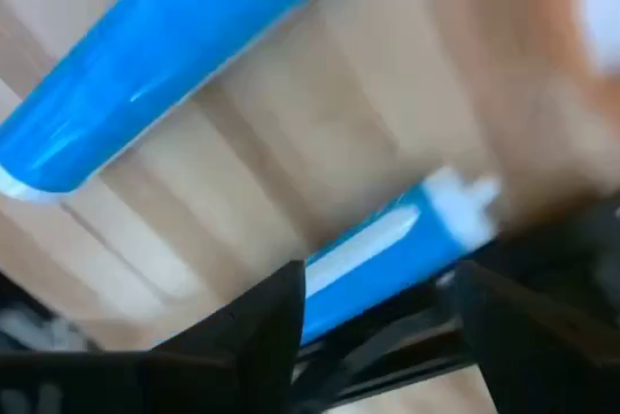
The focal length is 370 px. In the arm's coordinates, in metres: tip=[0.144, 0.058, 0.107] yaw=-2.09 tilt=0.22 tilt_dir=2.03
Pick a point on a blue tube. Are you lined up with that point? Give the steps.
Blue tube: pixel (159, 44)
Spot straight below the gripper: (392, 130)
Offset right in the image ≈ -0.104 m
Offset up in the image ≈ 0.050 m
Image right, in the arm's axes = (cos(yaw), sin(yaw)) = (cos(-2.09), sin(-2.09)) = (-0.496, -0.868)
Image up, in the arm's axes = (-sin(yaw), cos(yaw)) = (0.868, -0.496)
Move = offset right × image right + offset up × image up = -0.104 × (-0.496, -0.868) + 0.050 × (0.868, -0.496) = (0.095, 0.065) m
New position = tip + move = (0.144, 0.058) + (0.095, 0.065) = (0.239, 0.123) m
Length of the move = √(0.095² + 0.065²) = 0.115 m
Lined up (within 0.02 m)? 0.115 ≥ 0.02, so no
